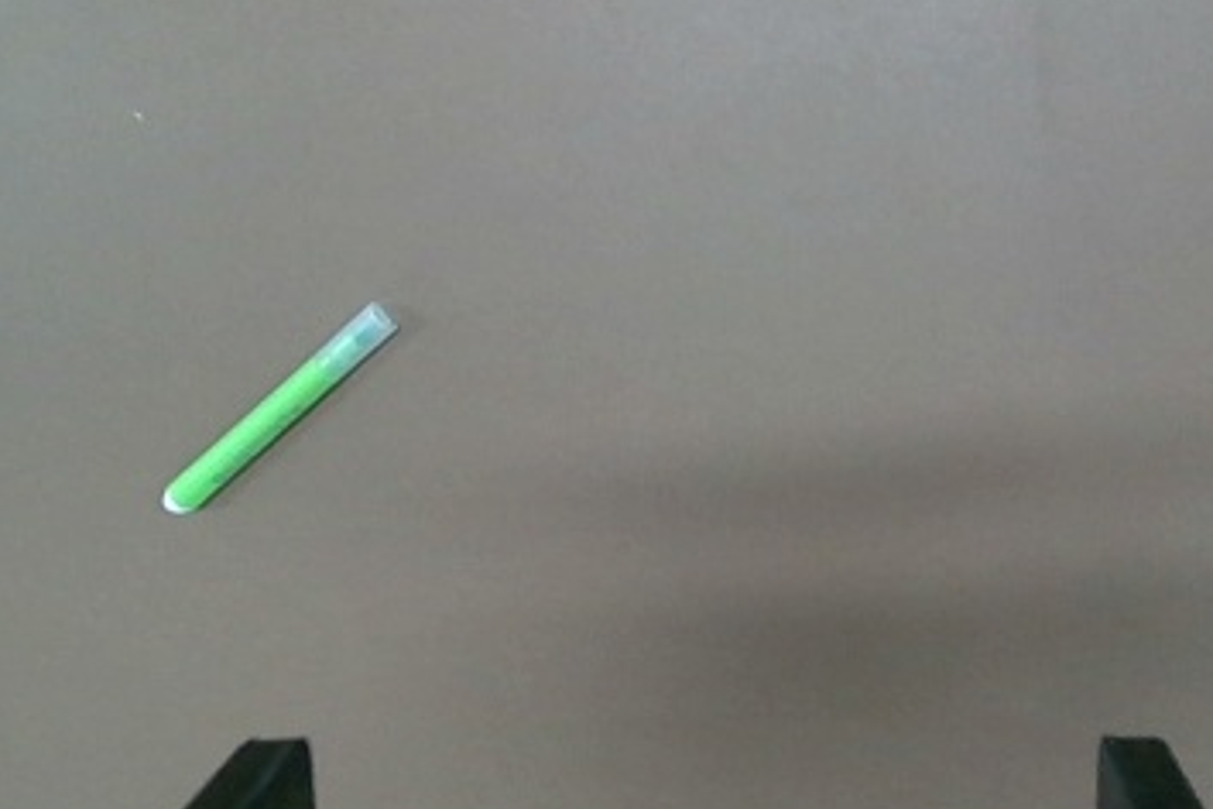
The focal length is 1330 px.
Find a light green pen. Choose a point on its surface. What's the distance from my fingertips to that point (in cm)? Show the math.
Where the fingertips would meet: pixel (708, 767), depth ≈ 16.4 cm
Light green pen: pixel (282, 416), depth ≈ 58.0 cm
Ahead = object depth - fingertip depth = 58.0 - 16.4 = 41.6 cm
Right of the fingertips ≈ -21.3 cm
Down from the fingertips ≈ 0.4 cm
Distance = √(ahead² + right² + down²) = √(41.6² + (-21.3)² + 0.4²) = 46.7 cm
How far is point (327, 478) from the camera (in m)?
0.585
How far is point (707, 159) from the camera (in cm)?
55.5
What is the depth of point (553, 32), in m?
0.556
